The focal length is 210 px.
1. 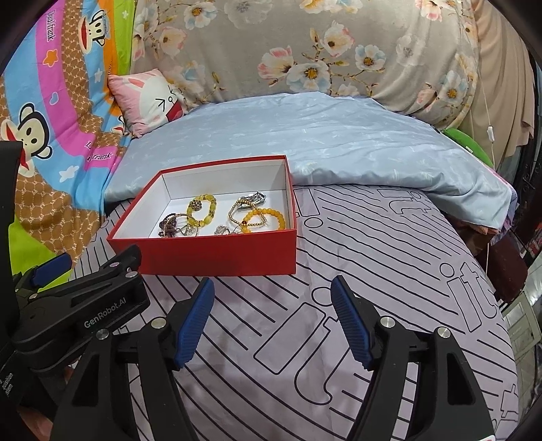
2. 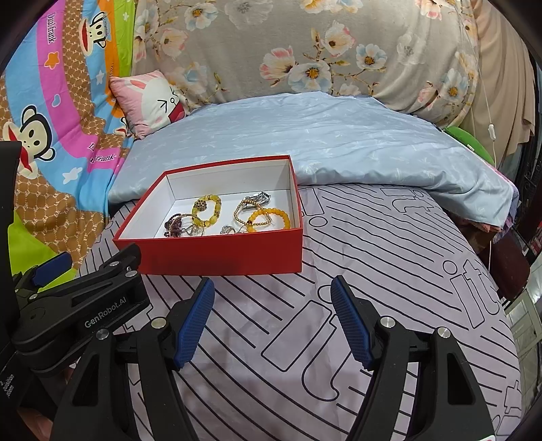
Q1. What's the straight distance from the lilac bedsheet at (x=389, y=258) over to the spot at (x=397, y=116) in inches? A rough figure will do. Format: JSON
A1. {"estimate_in": 36}

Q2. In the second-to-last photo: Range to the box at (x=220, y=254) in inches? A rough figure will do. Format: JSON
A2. {"estimate_in": 8}

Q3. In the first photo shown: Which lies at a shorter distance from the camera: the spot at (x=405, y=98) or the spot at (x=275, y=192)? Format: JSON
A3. {"estimate": "spot at (x=275, y=192)"}

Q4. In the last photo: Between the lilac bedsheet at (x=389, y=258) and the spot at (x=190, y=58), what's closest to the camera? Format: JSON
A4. {"estimate": "lilac bedsheet at (x=389, y=258)"}

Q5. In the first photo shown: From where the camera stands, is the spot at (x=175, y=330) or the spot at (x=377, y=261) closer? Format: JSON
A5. {"estimate": "spot at (x=175, y=330)"}

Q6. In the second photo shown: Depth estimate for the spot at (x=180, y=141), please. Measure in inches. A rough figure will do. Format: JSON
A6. {"estimate_in": 22}

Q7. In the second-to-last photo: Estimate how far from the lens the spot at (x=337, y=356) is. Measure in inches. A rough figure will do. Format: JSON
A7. {"estimate_in": 6}

